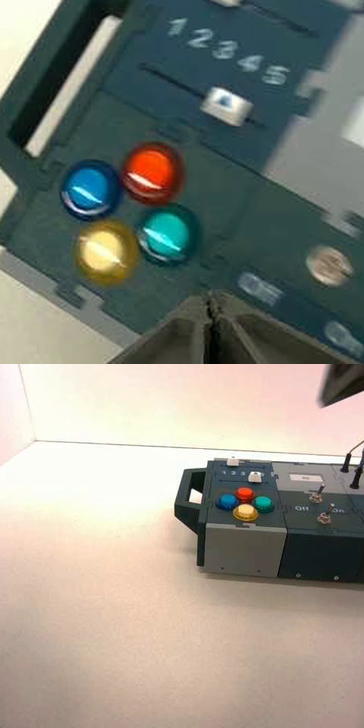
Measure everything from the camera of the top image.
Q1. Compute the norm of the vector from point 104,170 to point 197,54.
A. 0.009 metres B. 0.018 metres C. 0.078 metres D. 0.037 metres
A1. C.

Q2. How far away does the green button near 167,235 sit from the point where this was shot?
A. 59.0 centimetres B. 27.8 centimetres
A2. B.

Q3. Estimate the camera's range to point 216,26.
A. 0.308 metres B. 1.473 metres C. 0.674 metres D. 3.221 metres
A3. A.

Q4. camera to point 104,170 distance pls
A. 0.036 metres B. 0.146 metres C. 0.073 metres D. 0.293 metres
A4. D.

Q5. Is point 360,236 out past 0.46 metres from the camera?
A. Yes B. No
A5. B.

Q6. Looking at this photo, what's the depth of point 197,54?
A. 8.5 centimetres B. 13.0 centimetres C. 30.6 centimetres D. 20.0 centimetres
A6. C.

